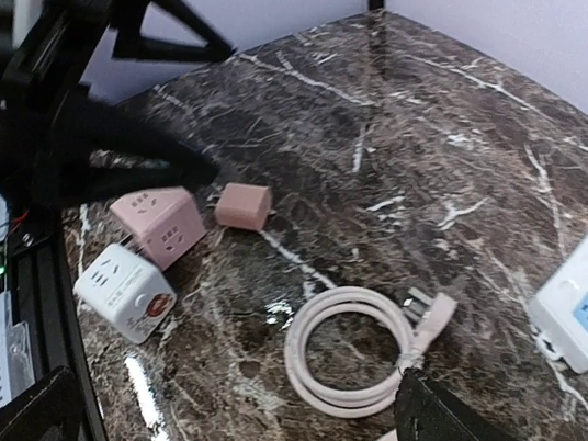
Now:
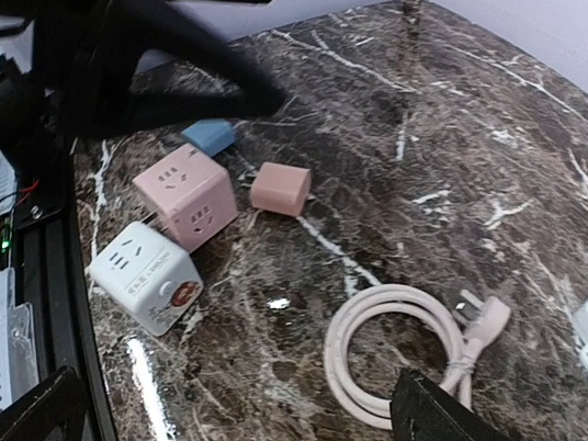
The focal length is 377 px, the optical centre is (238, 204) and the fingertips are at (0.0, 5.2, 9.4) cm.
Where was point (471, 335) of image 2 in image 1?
[420, 328]
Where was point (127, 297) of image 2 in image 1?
[107, 310]
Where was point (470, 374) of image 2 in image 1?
[419, 364]
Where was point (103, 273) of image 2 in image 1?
[86, 290]
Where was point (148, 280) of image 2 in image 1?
[124, 294]
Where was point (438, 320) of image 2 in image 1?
[390, 317]
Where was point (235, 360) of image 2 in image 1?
[206, 361]
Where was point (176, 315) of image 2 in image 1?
[153, 324]
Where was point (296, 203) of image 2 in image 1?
[257, 218]
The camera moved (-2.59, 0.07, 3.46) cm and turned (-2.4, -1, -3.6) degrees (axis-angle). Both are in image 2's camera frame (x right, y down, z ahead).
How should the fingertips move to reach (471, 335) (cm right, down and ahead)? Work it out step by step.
In image 1: (420, 328)
Lens distortion: too large to triangulate
Estimated depth ≈ 20.9 cm
Right of the camera ≈ 15.6 cm
Down from the camera ≈ 8.8 cm
From the fingertips = (right, down, depth) − fingertips = (15.6, 8.8, 20.9) − (0.0, 5.2, 9.4) = (15.6, 3.6, 11.5) cm
Between the fingers? no
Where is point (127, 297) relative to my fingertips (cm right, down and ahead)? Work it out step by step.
In image 1: (107, 310)
Lens distortion: too large to triangulate
Estimated depth ≈ 23.4 cm
Right of the camera ≈ -7.3 cm
Down from the camera ≈ 6.1 cm
From the fingertips = (right, down, depth) − fingertips = (-7.3, 6.1, 23.4) − (0.0, 5.2, 9.4) = (-7.3, 0.9, 14.0) cm
Between the fingers? no
